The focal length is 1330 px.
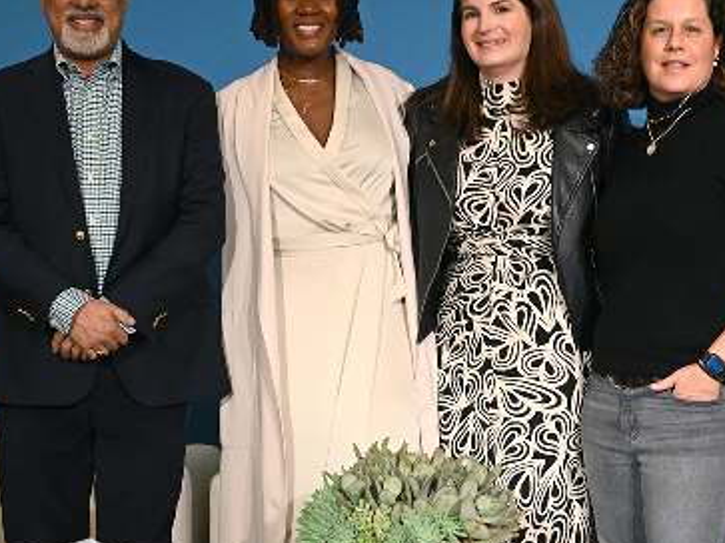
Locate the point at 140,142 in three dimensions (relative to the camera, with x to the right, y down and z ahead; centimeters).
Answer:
(-50, -29, 304)

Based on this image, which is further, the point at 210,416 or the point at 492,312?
the point at 210,416

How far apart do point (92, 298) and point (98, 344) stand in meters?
0.11

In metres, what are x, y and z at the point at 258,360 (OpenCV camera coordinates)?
(-0.25, 0.21, 3.16)

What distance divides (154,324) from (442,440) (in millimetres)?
697

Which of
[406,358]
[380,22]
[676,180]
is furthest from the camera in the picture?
[380,22]

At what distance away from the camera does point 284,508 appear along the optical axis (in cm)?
314

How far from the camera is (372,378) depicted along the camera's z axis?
3.12 meters

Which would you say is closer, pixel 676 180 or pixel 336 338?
pixel 676 180

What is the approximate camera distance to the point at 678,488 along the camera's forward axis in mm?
2573

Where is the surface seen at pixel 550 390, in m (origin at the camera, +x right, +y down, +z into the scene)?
(0.41, 0.26, 2.87)

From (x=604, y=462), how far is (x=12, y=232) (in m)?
1.40

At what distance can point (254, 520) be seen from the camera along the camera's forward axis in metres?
3.20

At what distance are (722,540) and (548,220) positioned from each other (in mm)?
767

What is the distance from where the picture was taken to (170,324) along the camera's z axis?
302 centimetres

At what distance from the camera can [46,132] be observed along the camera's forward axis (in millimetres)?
3020

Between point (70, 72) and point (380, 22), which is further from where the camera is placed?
point (380, 22)

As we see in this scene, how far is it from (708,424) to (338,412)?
3.05 ft

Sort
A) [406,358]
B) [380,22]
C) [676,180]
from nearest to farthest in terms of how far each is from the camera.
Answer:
1. [676,180]
2. [406,358]
3. [380,22]

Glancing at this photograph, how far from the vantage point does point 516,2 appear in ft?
9.64

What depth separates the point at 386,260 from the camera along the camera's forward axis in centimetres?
313

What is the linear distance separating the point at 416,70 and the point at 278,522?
5.64 ft

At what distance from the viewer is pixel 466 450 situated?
2.94m
